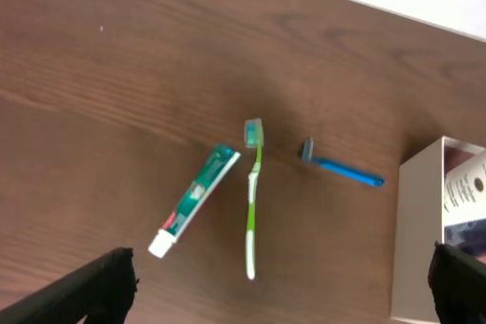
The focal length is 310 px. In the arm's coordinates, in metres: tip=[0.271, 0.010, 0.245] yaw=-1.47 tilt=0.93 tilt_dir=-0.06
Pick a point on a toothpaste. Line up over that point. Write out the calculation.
Toothpaste: pixel (196, 200)
Where the gripper would land: (223, 291)
Offset right in the image ≈ -0.038 m
Offset up in the image ≈ 0.090 m
Image right, in the arm's axes = (cos(yaw), sin(yaw)) = (cos(-1.47), sin(-1.47)) = (0.101, -0.995)
Image up, in the arm's axes = (-sin(yaw), cos(yaw)) = (0.995, 0.101)
Move = offset right × image right + offset up × image up = -0.038 × (0.101, -0.995) + 0.090 × (0.995, 0.101) = (0.086, 0.047) m
Target = tip + move = (0.271, 0.010) + (0.086, 0.047) = (0.357, 0.057) m
Length of the move = √(0.086² + 0.047²) = 0.098 m
Lined up before moving (within 0.02 m)? 0.098 ≥ 0.02, so no
